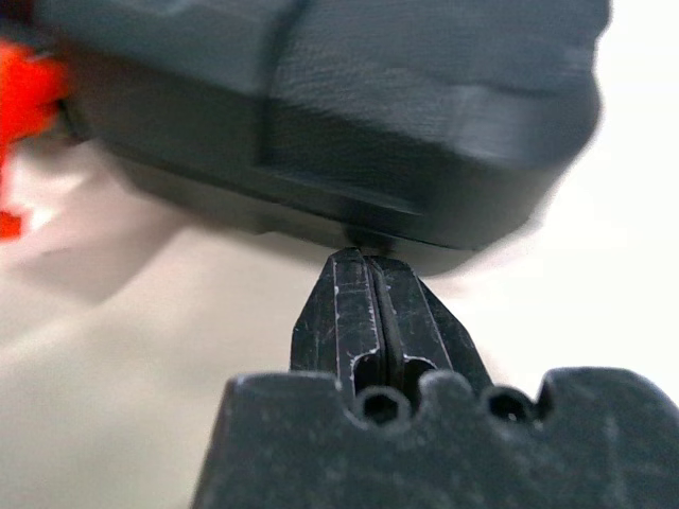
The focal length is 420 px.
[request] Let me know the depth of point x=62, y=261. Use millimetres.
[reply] Maybe 110 millimetres.
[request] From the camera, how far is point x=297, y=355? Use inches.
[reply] Point x=297, y=355 sits about 2.5 inches away.
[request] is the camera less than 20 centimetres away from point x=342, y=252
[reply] Yes
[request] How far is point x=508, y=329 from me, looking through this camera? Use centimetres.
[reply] Around 10.8 centimetres.
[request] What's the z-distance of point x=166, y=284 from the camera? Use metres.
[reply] Approximately 0.110 metres.
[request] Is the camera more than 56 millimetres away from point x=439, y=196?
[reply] Yes
